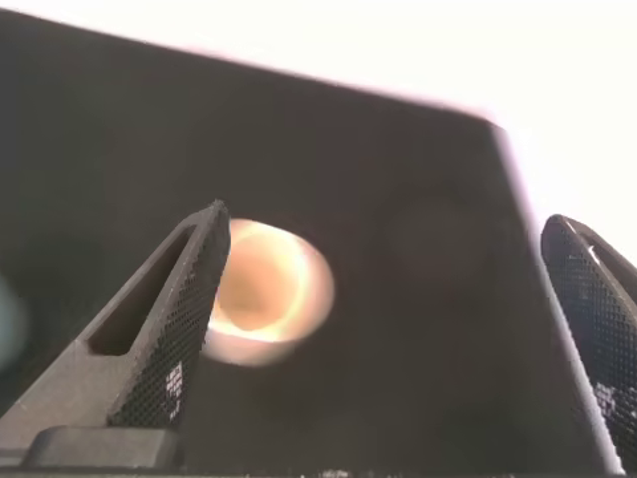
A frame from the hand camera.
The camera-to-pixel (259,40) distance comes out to 51.0 centimeters.
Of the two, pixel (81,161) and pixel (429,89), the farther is pixel (429,89).
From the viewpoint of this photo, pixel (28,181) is 37.3 centimeters away.
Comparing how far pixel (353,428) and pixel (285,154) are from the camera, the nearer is pixel (353,428).
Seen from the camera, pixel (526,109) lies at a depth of 58.6 centimeters.
